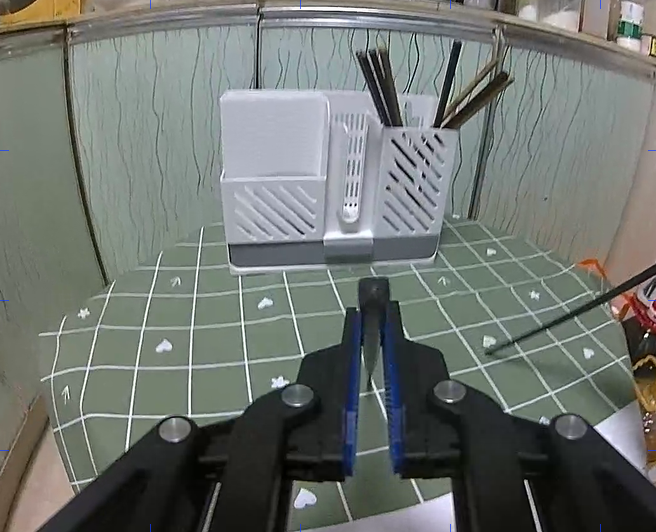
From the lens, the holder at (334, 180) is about 38.5 cm away.
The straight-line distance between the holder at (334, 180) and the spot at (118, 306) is 25.8 cm.
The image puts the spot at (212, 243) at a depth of 47.7 cm.
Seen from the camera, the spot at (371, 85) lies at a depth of 31.0 cm.
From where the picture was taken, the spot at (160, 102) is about 68.6 cm away.
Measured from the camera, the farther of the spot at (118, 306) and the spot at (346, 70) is the spot at (346, 70).
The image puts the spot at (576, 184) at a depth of 73.7 cm.
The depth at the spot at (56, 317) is 73.0 cm.
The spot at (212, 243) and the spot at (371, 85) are 27.8 cm apart.
